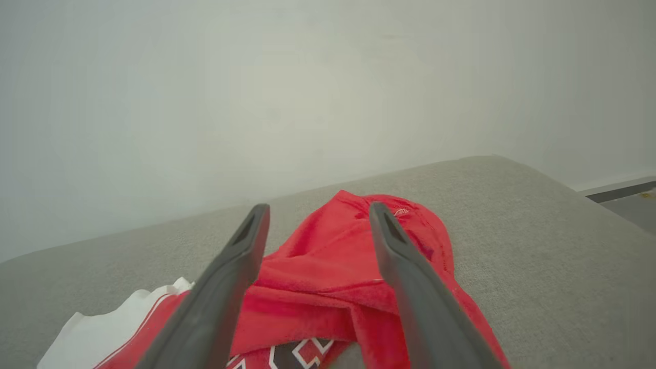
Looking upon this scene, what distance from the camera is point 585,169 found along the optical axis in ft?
2.011

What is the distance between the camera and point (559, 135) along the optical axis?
565 mm

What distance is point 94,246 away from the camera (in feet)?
1.147

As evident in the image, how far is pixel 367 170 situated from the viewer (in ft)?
1.962

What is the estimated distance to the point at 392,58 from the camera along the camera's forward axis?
48.0cm

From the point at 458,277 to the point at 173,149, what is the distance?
603 mm

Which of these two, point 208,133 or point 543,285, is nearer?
point 543,285

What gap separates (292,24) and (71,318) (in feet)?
1.725

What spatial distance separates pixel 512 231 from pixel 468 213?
48mm

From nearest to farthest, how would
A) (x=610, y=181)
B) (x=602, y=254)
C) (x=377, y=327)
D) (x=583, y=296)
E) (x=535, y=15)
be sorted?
(x=377, y=327)
(x=583, y=296)
(x=602, y=254)
(x=535, y=15)
(x=610, y=181)

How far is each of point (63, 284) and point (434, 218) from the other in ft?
1.450

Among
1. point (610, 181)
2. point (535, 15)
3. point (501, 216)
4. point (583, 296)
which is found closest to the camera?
point (583, 296)

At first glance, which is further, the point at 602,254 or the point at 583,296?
the point at 602,254

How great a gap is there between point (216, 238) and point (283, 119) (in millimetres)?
313

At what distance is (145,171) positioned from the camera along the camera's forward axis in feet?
1.898

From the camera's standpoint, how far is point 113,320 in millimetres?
225

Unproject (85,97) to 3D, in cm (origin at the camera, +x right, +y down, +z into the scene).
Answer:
(-50.5, -22.3, 49.5)

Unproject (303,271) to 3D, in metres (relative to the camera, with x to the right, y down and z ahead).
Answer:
(-0.019, 0.048, 0.181)

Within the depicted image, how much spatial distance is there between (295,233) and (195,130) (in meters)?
0.402

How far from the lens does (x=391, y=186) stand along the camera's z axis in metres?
0.378

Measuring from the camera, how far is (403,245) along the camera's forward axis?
8.1 cm

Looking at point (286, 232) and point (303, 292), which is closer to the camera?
point (303, 292)

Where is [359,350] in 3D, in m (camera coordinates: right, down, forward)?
(0.022, 0.104, 0.177)
